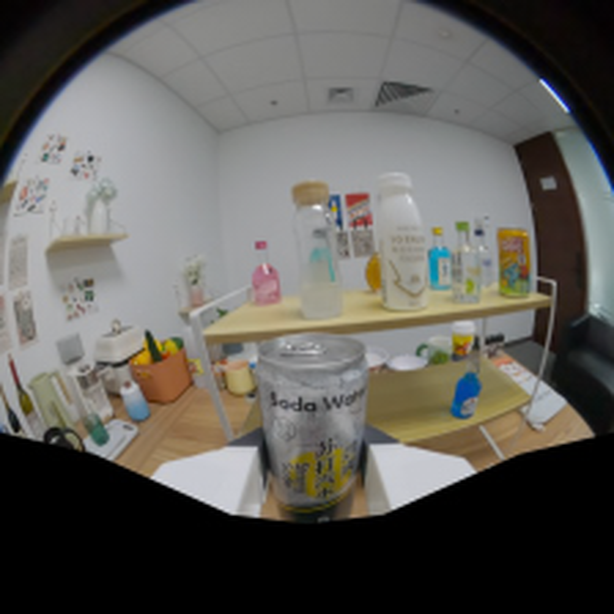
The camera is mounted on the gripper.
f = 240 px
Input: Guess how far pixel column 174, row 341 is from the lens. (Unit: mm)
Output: 750 millimetres
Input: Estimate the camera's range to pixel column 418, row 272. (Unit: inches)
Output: 9 inches
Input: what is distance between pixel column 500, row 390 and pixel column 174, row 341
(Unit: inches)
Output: 36 inches
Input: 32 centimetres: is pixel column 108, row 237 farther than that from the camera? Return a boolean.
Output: True
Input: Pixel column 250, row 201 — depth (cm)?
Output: 194 centimetres
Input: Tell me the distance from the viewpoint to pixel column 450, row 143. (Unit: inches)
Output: 64 inches
